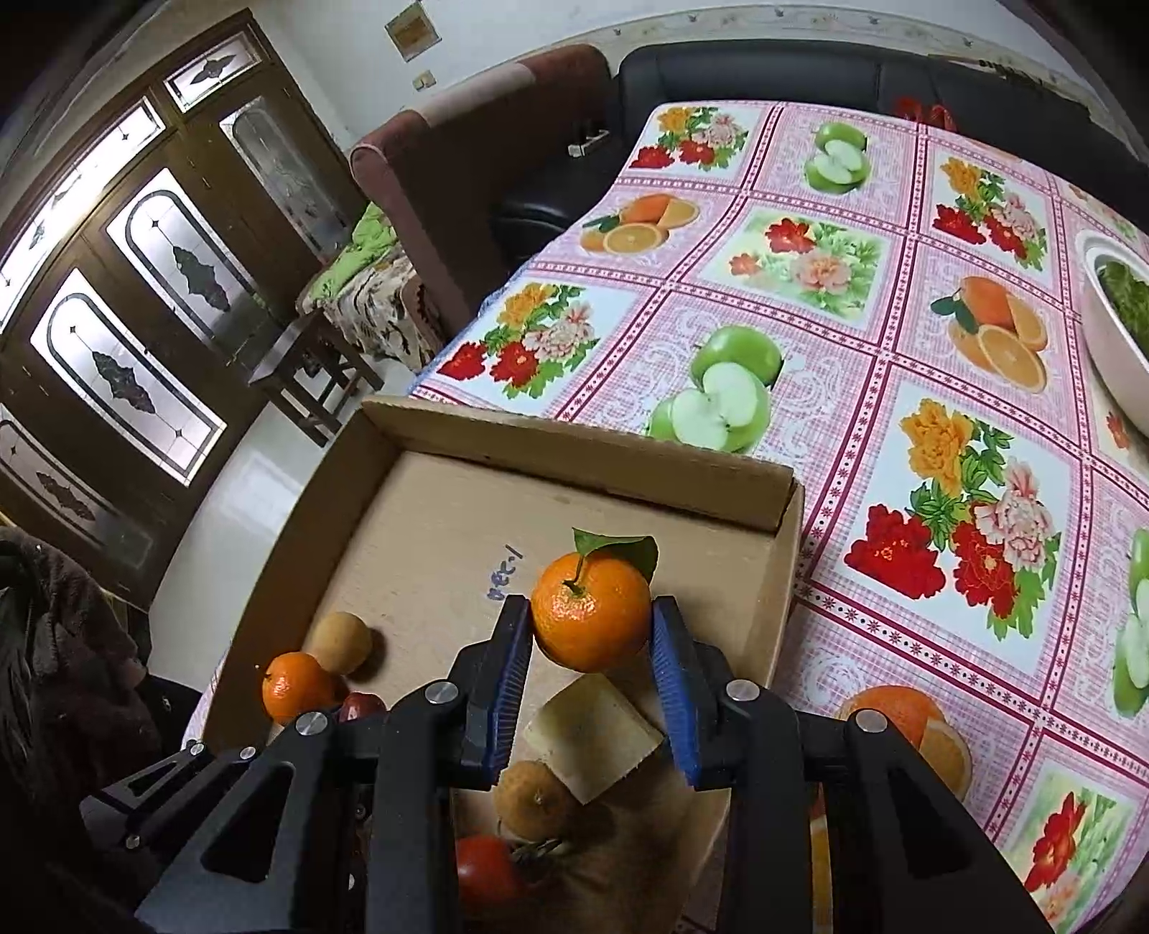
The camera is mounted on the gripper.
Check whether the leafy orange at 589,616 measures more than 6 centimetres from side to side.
No.
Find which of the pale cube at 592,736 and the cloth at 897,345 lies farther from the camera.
The cloth.
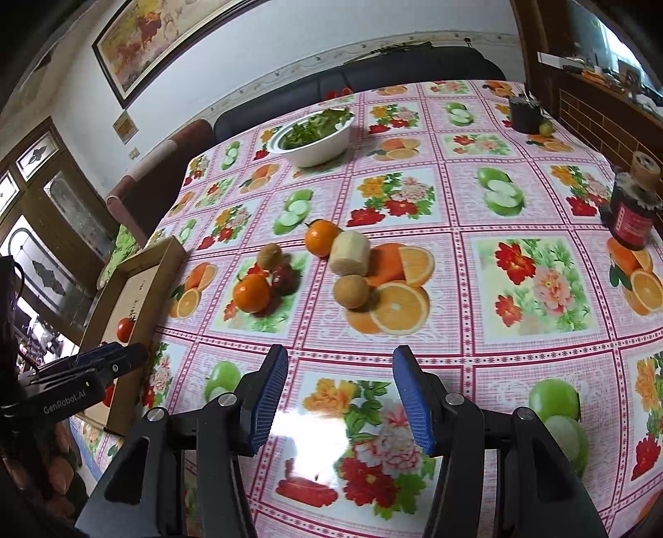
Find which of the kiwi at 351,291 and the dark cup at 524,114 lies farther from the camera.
The dark cup.
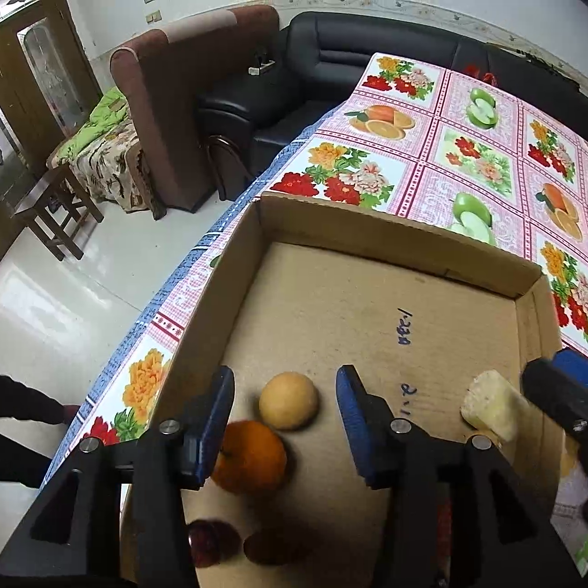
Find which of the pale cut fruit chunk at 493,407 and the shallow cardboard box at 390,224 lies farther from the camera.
The shallow cardboard box.
